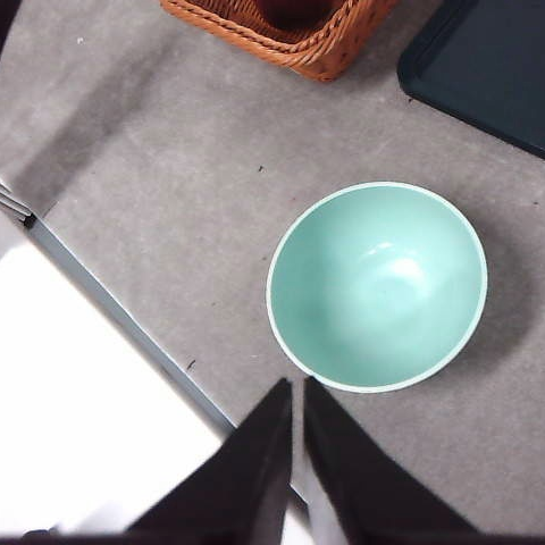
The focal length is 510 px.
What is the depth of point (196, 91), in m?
0.454
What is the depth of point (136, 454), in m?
0.350
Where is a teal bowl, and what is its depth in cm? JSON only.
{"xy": [378, 281], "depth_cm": 33.1}
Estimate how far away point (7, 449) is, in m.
0.391
